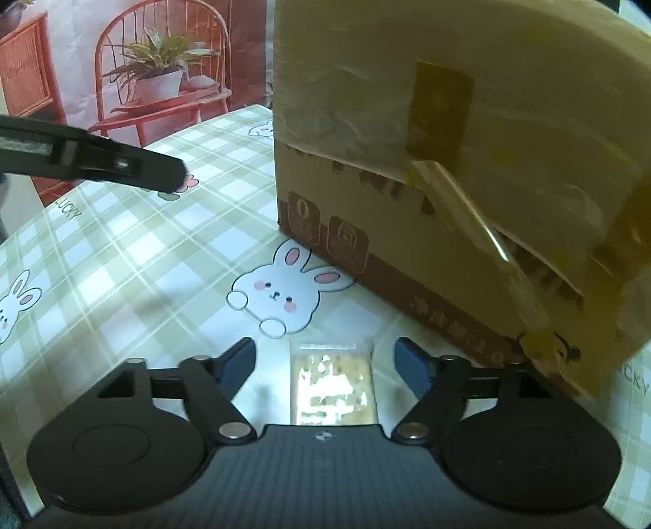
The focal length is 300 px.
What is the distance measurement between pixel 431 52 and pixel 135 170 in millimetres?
144

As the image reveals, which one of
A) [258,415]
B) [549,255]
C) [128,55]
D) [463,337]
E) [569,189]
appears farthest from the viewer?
[128,55]

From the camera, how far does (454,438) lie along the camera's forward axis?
51 mm

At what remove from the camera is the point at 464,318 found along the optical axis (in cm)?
18.0

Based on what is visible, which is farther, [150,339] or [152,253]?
[152,253]

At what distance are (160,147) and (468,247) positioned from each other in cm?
46.1

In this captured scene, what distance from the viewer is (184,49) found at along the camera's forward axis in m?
0.63

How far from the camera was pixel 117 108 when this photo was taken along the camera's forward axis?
649mm

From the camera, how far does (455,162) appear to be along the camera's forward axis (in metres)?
0.13

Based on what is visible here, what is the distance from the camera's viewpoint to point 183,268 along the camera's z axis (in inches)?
9.47

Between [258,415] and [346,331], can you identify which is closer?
[258,415]

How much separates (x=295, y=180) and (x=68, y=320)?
23.0 cm

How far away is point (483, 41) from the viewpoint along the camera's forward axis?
0.09m

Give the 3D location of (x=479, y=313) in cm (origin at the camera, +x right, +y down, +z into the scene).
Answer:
(9.7, 2.8, 17.0)

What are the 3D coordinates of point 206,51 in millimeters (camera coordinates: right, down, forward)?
(-339, -629, 668)

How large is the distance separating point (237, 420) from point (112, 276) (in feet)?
0.79

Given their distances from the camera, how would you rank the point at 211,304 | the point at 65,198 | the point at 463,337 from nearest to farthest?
the point at 463,337 → the point at 211,304 → the point at 65,198

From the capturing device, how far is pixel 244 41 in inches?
27.39

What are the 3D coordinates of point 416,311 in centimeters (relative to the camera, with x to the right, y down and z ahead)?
(6.6, 3.0, 20.9)

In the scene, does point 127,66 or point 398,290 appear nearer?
point 398,290

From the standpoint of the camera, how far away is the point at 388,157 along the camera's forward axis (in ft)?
0.51

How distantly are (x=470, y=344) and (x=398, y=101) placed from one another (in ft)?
0.52

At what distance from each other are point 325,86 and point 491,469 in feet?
0.60
